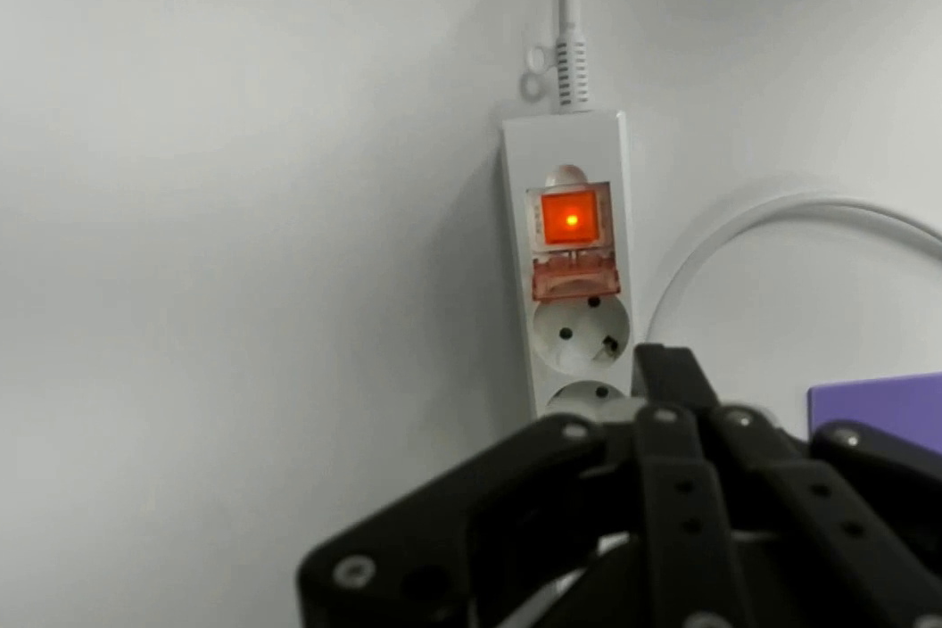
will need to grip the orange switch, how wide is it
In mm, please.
23 mm.

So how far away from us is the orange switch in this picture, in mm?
275 mm.

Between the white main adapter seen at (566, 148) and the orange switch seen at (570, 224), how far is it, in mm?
31 mm.

